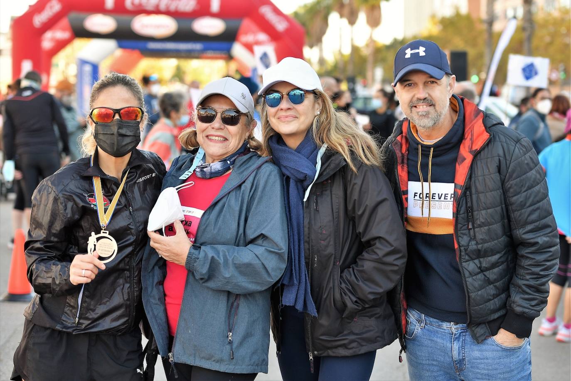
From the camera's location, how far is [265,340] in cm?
262

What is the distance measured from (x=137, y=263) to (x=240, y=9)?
11653 mm

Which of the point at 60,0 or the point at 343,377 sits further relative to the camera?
the point at 60,0

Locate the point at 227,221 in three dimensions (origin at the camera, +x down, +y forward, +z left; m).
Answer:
(0.14, 2.59, 0.26)

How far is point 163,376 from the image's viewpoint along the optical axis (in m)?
4.55

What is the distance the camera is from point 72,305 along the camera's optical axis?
2.55m

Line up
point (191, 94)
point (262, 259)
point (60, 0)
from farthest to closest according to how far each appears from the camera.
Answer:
point (60, 0) → point (191, 94) → point (262, 259)

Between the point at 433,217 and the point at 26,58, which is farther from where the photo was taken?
the point at 26,58

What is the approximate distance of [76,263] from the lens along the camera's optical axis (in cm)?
246

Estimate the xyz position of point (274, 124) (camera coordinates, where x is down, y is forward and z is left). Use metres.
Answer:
(-0.32, 2.77, 0.05)

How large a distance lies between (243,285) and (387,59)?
2707 inches

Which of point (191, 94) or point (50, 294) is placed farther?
point (191, 94)

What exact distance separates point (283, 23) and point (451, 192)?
37.3ft

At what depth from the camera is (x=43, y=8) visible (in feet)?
42.2

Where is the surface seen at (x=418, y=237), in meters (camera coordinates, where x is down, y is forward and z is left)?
(0.23, 2.76, -0.64)

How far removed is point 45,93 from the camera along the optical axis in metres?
7.83

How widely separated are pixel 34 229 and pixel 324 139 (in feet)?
4.57

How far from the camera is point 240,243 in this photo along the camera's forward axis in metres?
2.61

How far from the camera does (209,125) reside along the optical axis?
281cm

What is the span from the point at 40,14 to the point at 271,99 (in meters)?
12.0

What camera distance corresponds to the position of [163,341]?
264cm

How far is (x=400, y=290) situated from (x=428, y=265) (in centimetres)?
18

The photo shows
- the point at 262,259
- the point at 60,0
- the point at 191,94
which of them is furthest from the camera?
the point at 60,0
